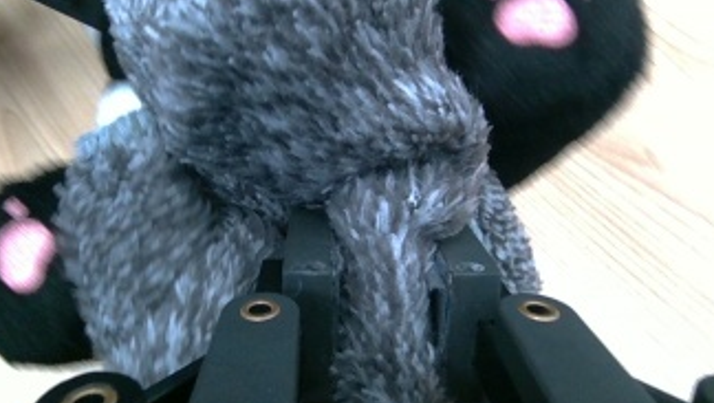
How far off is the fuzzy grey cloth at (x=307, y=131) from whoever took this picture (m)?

About 0.088 metres.

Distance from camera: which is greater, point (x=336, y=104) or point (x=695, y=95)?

Point (x=695, y=95).

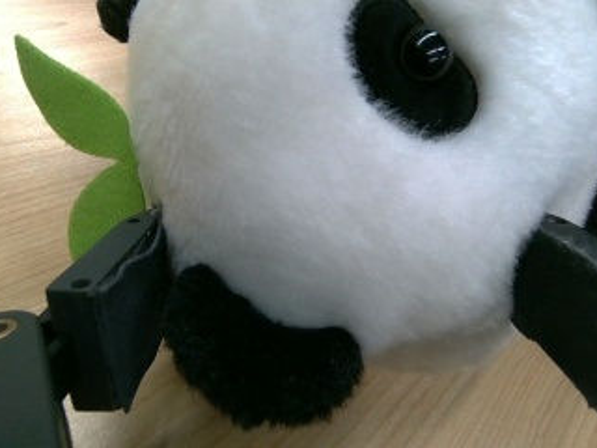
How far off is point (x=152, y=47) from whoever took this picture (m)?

About 0.086 metres.

